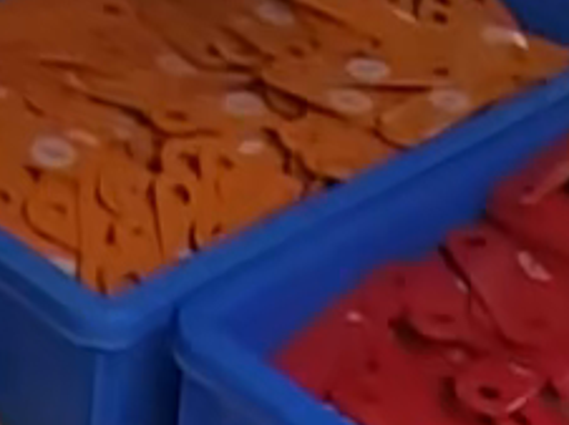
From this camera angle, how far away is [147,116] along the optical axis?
0.628m

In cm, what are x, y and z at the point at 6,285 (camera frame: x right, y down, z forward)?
(-9.4, 2.5, 49.4)

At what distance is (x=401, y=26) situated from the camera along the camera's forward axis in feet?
2.156

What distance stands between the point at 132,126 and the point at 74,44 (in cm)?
5.1

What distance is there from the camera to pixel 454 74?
2.139 feet

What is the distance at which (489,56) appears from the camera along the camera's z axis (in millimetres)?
675

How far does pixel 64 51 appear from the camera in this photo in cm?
64.5

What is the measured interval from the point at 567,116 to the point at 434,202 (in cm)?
8.0

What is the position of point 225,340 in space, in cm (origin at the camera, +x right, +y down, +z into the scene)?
(-1.9, 4.2, 48.0)

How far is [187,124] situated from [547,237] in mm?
157

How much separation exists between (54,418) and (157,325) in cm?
6.7

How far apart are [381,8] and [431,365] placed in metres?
0.197

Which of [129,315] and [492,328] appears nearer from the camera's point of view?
[129,315]

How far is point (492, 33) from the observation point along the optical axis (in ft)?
2.281

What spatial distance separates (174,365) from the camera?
490 millimetres

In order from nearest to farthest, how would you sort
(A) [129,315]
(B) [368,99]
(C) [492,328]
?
(A) [129,315] → (C) [492,328] → (B) [368,99]

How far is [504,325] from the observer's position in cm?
53.5

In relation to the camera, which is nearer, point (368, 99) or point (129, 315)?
point (129, 315)

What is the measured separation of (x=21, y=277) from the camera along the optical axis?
0.489 m

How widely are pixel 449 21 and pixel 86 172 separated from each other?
0.620ft

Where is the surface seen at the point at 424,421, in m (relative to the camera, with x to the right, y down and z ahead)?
(0.049, 0.073, 0.510)

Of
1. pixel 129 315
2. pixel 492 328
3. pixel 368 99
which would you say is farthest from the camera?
pixel 368 99
